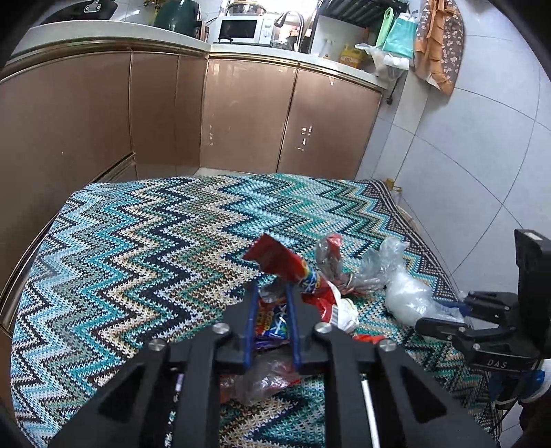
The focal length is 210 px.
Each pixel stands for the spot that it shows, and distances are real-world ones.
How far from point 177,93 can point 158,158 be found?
0.889 feet

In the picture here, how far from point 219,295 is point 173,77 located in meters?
0.772

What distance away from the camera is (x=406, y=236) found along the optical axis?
305 mm

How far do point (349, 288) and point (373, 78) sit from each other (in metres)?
1.067

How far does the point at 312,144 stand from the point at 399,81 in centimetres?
57.9

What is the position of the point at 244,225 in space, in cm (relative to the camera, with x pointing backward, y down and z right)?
(-25.9, -0.8, -3.5)

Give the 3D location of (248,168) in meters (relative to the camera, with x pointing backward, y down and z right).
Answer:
(-1.150, -0.358, -0.137)

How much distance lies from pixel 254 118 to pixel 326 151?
41.7cm

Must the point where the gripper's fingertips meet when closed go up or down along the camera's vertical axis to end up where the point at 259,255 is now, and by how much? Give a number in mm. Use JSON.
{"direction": "up", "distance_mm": 21}

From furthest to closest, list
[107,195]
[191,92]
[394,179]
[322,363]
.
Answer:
[394,179] > [191,92] > [107,195] > [322,363]

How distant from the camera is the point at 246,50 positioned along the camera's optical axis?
2.350ft

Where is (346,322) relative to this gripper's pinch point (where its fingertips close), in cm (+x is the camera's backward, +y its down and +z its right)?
(-2.5, 4.0, 6.1)

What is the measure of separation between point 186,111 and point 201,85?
201 millimetres

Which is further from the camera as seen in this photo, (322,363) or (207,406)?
(322,363)

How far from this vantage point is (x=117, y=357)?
0.113 m

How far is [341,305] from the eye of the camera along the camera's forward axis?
0.163m

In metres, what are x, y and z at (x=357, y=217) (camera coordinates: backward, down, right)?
(-0.319, -0.023, 0.135)

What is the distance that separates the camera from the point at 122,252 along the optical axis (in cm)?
19.0

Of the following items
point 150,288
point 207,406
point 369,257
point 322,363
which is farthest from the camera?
point 369,257

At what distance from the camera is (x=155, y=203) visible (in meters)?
0.257

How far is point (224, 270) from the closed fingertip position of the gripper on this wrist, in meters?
0.088

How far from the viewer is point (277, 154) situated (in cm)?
108.9

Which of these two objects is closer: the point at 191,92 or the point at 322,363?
the point at 322,363

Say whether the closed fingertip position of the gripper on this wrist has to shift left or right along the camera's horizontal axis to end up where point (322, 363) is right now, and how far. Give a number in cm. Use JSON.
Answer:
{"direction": "right", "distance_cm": 1.8}

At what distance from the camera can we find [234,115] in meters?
0.945

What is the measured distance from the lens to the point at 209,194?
292 millimetres

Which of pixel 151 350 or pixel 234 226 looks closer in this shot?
pixel 151 350
